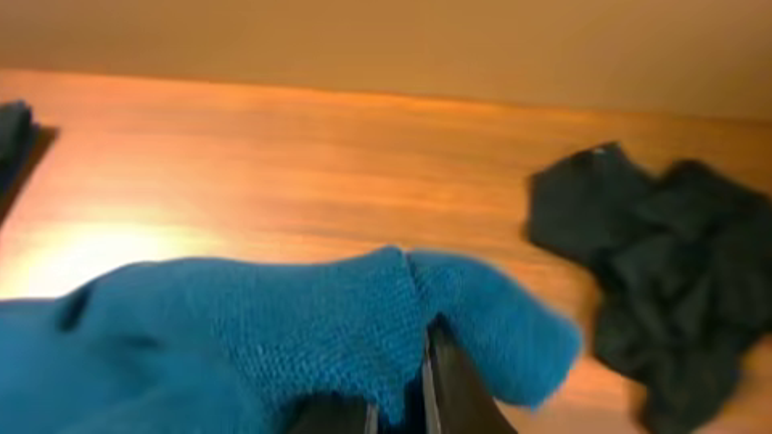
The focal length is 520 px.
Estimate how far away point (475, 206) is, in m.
0.652
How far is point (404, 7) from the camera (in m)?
0.616
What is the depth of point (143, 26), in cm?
69.4
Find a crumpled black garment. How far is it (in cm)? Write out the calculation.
Pixel: (673, 256)
Edges: (607, 144), (740, 373)
Apparent size = √((740 − 607)² + (373 − 144)²) = 265 px
Real size ≈ 28.8 cm
Depth = focal length × real size / apparent size = 520 × 28.8 / 265 = 56.5 cm
